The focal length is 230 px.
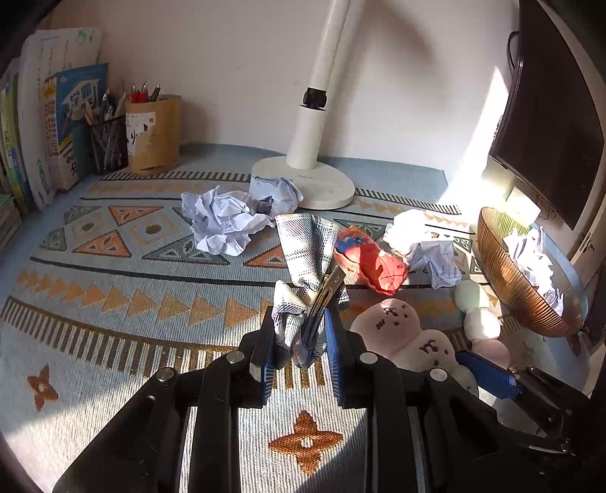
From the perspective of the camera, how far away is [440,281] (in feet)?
0.73

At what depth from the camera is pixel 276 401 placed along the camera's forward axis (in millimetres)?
123

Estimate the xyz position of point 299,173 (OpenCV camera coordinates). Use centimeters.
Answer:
(-0.2, -12.1, 33.7)

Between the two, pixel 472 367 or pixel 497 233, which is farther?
pixel 497 233

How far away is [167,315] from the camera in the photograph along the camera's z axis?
0.486 ft

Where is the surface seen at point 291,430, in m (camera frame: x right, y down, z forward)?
(-0.005, 0.105, 0.109)

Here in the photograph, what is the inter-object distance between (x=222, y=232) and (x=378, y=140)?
36.2 centimetres

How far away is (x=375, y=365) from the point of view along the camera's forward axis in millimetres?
72

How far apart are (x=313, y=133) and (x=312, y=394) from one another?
32.4cm

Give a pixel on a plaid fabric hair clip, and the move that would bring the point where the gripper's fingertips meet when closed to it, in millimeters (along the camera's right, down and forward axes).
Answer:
[307,247], offset (4, -38, -13)

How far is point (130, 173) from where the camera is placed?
293 millimetres

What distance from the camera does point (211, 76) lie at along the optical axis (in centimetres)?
28.8

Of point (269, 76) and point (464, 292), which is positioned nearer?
point (464, 292)

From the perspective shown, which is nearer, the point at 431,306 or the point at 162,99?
the point at 431,306

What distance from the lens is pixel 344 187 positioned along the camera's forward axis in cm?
32.9

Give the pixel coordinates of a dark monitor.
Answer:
(549, 114)

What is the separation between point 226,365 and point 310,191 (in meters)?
0.26

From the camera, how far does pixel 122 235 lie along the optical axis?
195mm

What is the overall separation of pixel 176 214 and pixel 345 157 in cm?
32.9
